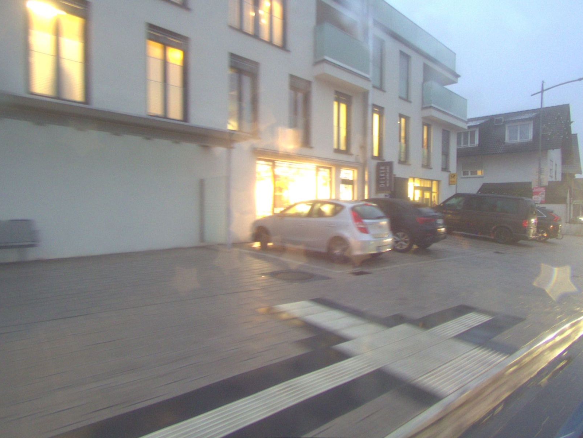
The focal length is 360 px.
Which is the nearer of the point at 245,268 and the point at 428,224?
the point at 245,268

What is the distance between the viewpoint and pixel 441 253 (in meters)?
10.3

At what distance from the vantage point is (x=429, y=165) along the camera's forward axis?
20.6m

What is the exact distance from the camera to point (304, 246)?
30.1ft

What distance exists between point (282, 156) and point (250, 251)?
14.7 ft

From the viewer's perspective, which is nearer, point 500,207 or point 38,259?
point 38,259

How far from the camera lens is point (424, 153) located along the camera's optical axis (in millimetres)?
20276

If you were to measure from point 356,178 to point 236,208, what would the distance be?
6.41 meters

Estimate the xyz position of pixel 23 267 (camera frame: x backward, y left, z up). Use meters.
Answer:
(-7.14, 5.07, -0.88)

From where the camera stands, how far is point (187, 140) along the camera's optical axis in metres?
8.73

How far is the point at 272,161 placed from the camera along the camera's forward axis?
12.8 metres

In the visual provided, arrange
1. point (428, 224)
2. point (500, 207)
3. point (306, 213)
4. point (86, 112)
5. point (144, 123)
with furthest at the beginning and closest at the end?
point (500, 207)
point (428, 224)
point (306, 213)
point (144, 123)
point (86, 112)

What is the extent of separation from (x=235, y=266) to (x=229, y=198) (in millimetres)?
2642

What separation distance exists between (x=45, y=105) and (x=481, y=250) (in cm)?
1196

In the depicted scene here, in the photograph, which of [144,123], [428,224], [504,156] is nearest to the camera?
[144,123]

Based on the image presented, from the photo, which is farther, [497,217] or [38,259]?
[497,217]

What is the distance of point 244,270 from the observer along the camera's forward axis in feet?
23.9

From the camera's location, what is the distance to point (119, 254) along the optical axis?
29.9 ft

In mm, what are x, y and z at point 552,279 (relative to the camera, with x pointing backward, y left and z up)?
(-7731, -5767, -1275)

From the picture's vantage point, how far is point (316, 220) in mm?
8862

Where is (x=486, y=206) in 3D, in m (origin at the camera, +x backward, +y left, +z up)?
(-15.08, -8.36, 0.50)

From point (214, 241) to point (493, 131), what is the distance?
3101 centimetres

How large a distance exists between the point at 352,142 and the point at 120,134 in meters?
9.46
